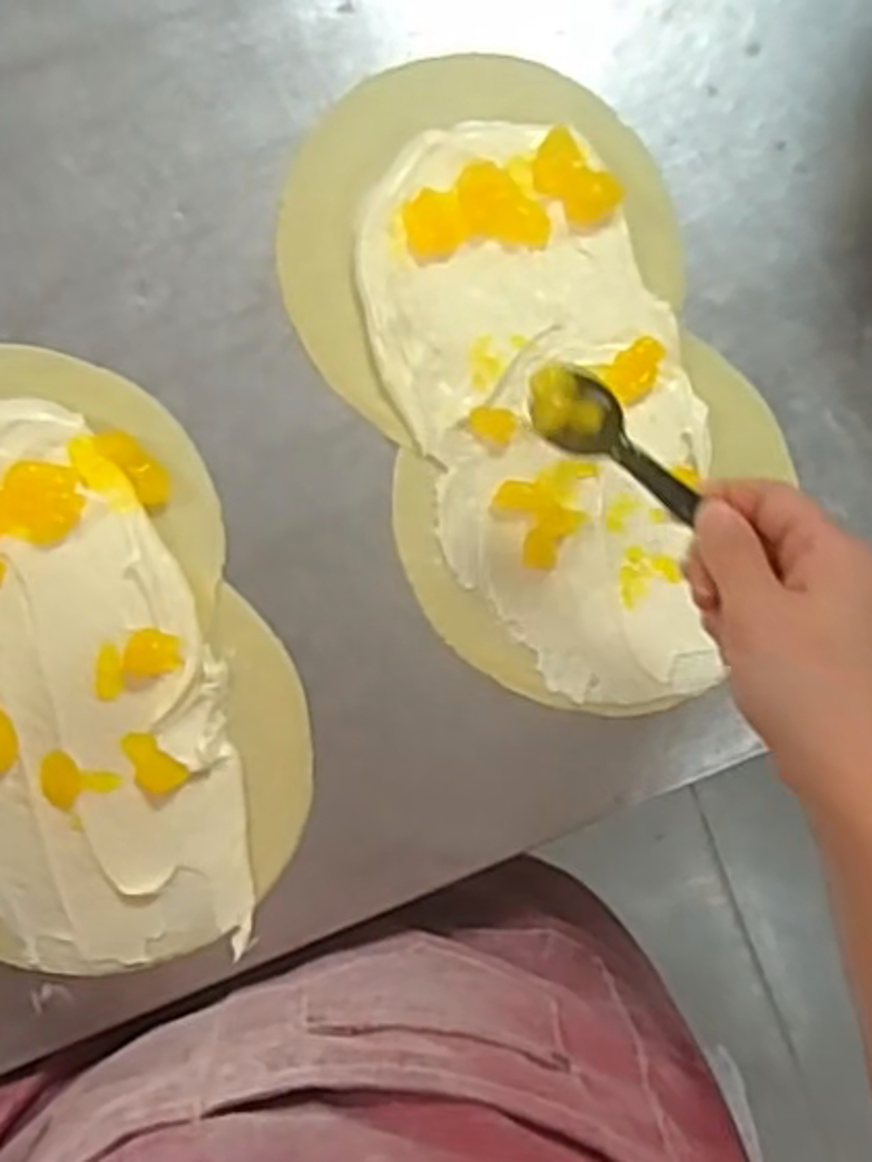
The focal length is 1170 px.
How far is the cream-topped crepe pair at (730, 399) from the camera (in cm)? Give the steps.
Opposite edges: (385, 70), (681, 703)
Physical span ≈ 30.8 cm
Span in the image = √((681 - 385)² + (703 - 70)²) = 699 px
Depth = focal length · physical span / span in the image = 1170 · 30.8 / 699 = 51.6 cm
